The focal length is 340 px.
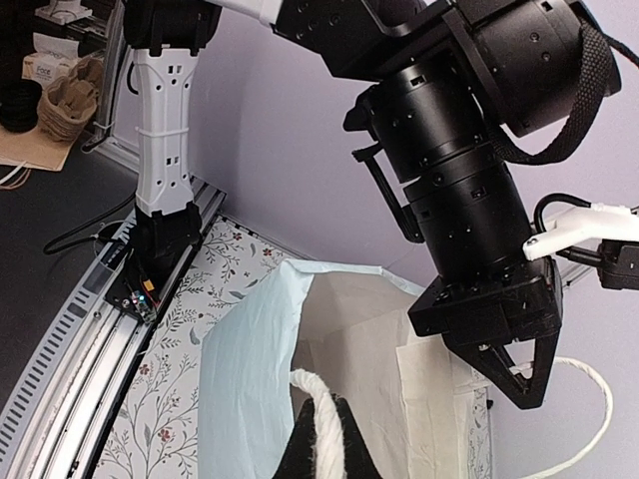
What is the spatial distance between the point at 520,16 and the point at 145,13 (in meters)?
0.320

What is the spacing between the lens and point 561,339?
0.593 metres

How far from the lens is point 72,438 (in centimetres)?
28.6

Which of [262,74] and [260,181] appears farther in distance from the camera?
[260,181]

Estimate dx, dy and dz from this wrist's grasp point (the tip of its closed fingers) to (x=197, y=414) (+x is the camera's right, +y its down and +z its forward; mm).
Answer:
(-167, 185, 299)

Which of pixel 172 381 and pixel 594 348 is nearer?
pixel 172 381

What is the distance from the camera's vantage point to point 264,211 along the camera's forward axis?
2.205 feet

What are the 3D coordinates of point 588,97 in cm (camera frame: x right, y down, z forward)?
(10.2, -5.3, 9.4)

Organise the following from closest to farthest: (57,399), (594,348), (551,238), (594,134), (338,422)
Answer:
(338,422)
(551,238)
(57,399)
(594,134)
(594,348)

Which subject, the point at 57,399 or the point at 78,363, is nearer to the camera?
the point at 57,399

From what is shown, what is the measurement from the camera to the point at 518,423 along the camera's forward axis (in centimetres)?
58.1

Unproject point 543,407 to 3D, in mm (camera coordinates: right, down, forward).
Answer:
(468, 358, 547)

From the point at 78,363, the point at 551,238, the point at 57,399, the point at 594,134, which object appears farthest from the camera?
the point at 594,134

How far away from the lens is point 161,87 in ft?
1.004

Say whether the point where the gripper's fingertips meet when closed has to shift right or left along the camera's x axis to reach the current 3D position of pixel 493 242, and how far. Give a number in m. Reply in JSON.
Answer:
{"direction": "right", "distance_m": 0.076}

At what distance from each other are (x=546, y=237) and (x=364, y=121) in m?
0.107

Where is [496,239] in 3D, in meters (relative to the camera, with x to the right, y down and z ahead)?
(0.078, 0.001, 0.138)

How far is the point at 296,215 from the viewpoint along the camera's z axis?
0.666m

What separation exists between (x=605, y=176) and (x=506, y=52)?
0.584 metres

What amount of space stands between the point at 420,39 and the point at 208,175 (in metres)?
0.568

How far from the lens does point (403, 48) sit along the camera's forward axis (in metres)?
0.141

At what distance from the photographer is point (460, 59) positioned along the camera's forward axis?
0.421ft

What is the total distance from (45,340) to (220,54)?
495mm

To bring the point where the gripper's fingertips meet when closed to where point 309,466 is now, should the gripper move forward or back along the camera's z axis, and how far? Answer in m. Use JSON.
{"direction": "back", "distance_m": 0.034}

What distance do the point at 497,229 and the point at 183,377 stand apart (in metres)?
0.434

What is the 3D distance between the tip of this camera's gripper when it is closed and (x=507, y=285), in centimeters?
8.8

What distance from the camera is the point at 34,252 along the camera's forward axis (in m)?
0.388
